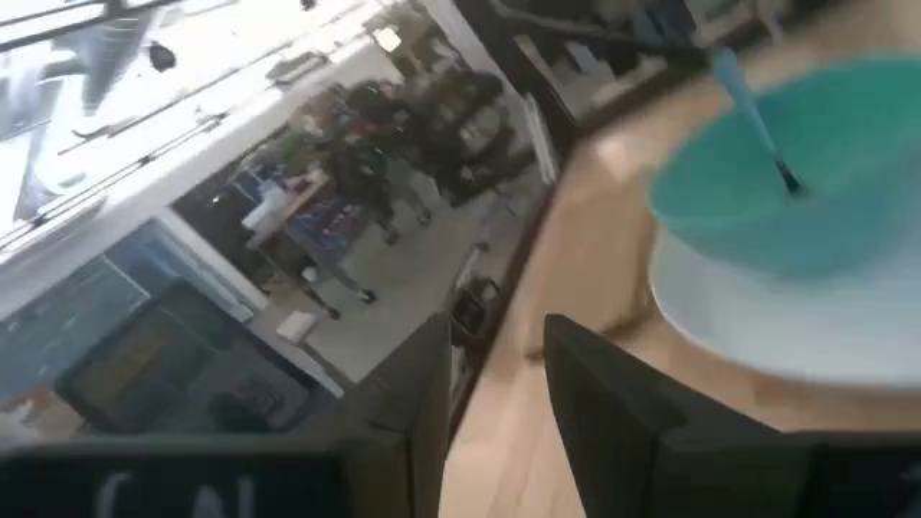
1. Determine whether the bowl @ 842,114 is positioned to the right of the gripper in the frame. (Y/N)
Y
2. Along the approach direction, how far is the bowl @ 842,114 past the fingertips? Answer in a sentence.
The approach depth from the fingertips to the bowl @ 842,114 is about 21.8 cm.
